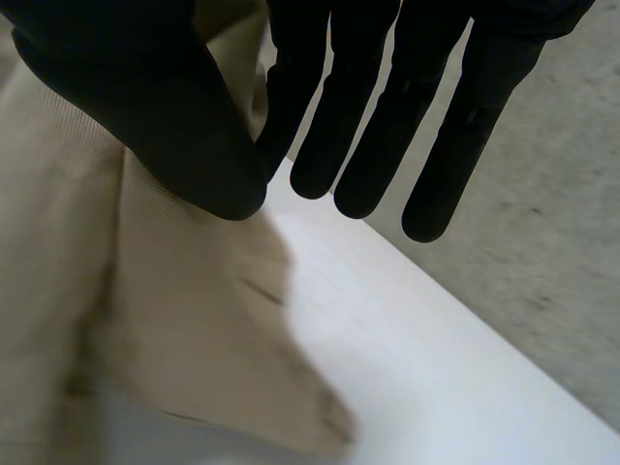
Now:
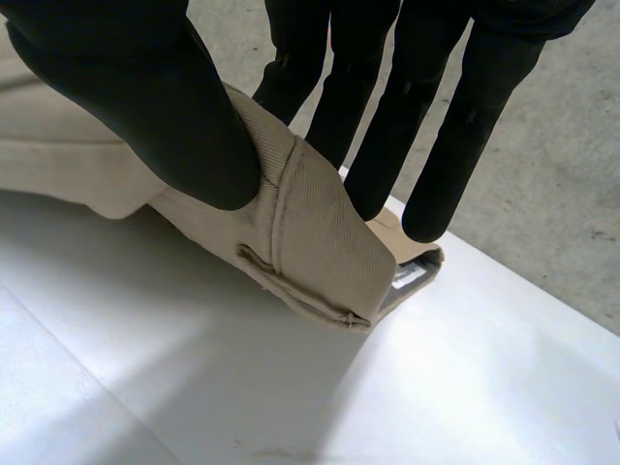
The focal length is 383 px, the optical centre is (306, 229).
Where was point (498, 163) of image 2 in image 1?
[599, 290]
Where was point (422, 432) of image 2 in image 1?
out of view
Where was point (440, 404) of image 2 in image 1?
out of view
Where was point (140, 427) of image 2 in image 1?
out of view
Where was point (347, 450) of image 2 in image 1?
out of view
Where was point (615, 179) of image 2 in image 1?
out of view
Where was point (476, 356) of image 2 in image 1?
out of view
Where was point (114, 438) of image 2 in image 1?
out of view
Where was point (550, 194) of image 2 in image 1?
out of view
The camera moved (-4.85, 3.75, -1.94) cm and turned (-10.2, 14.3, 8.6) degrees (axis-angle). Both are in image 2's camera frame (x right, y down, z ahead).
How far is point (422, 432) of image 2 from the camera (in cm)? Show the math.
Same point in image 1: out of view, so can't triangulate
Depth by eye ≈ 21.2 cm
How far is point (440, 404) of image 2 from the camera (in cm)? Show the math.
Same point in image 1: out of view, so can't triangulate
Depth by eye ≈ 23.9 cm
